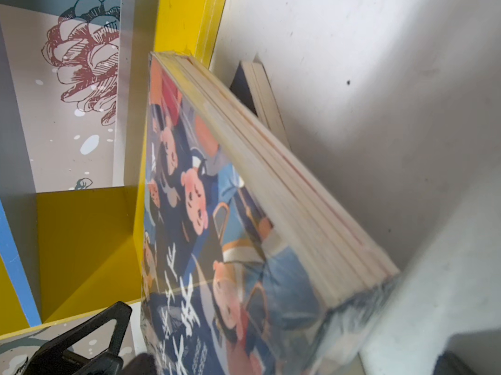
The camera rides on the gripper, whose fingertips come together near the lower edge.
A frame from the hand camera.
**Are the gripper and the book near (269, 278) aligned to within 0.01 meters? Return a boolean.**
False

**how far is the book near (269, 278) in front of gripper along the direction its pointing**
About 6 millimeters

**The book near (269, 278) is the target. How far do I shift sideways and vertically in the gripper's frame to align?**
7 millimeters to the left, then 27 millimeters up

